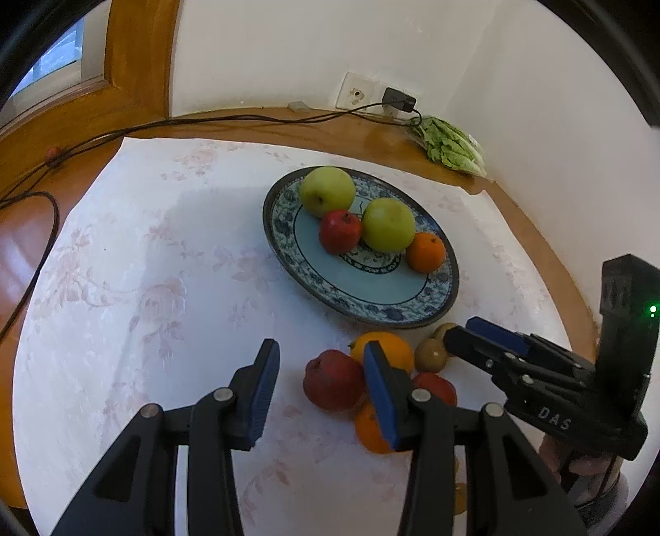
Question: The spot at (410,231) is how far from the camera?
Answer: 18.5 cm

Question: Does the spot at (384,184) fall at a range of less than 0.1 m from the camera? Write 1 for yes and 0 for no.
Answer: 0

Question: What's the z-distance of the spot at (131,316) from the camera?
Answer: 12.1 cm

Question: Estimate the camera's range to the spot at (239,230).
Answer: 18.3 cm

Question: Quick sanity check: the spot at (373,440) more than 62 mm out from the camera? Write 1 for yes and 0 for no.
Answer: 1

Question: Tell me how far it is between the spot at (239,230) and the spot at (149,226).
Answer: 7.3 cm

